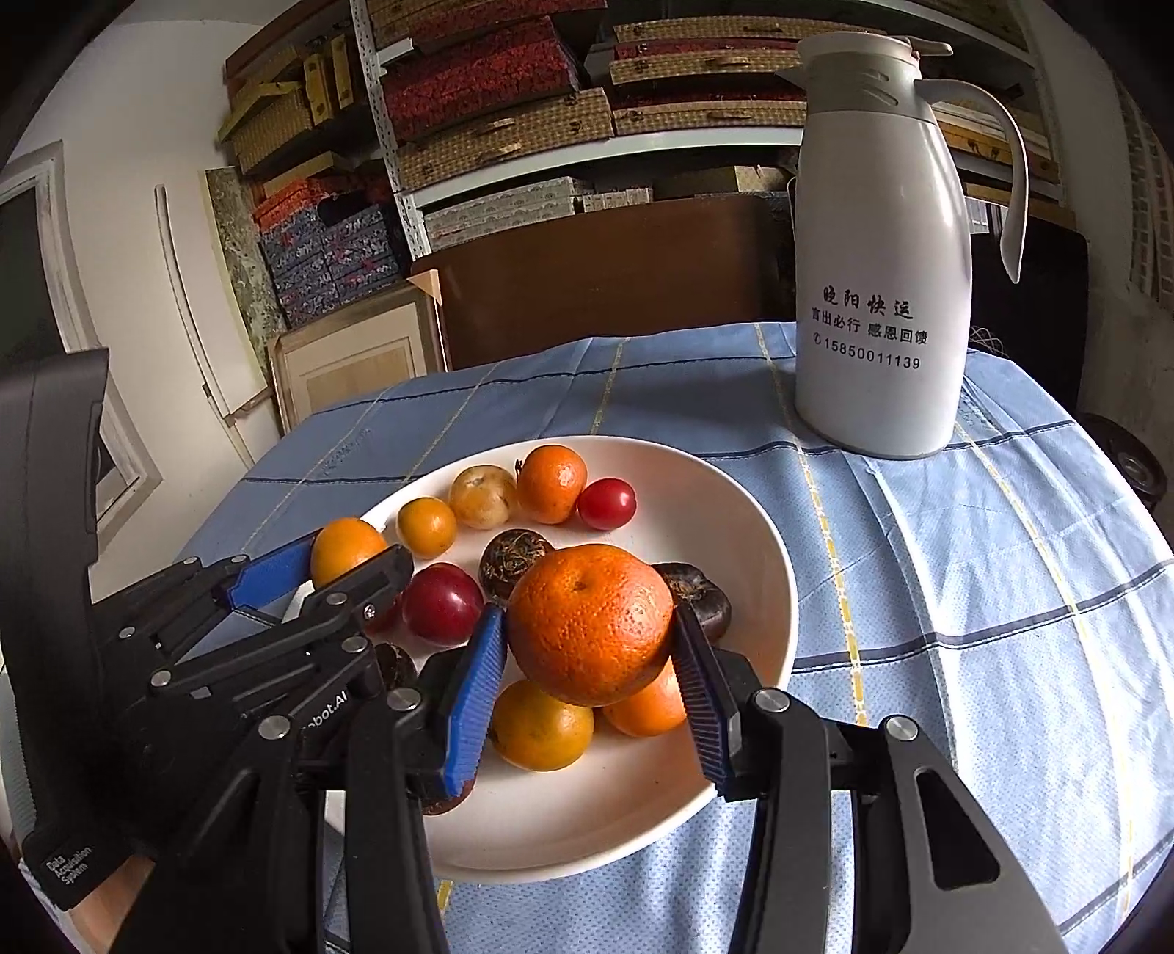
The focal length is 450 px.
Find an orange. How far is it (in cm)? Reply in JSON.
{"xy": [588, 614], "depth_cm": 10.7}
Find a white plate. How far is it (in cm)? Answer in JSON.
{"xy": [523, 826], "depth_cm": 13.0}
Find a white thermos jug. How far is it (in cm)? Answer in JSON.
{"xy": [882, 223], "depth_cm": 18.7}
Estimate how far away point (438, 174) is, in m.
0.847
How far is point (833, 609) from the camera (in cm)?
18.9
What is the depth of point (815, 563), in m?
0.214
